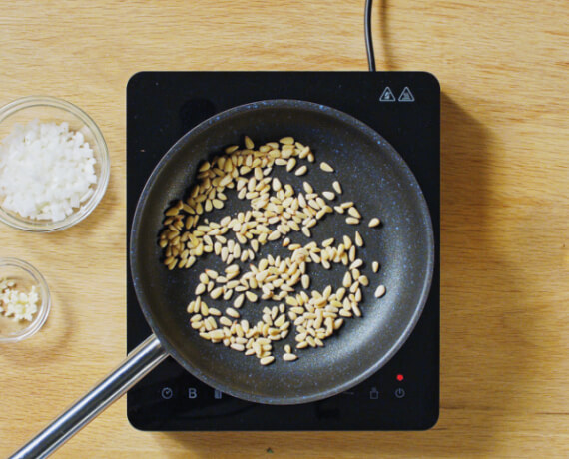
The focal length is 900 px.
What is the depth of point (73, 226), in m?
0.88
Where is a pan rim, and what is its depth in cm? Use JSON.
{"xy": [392, 159], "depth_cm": 83.2}
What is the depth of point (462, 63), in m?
0.89
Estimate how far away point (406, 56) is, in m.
0.89
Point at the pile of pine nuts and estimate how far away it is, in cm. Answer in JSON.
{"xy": [269, 269], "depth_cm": 86.4}
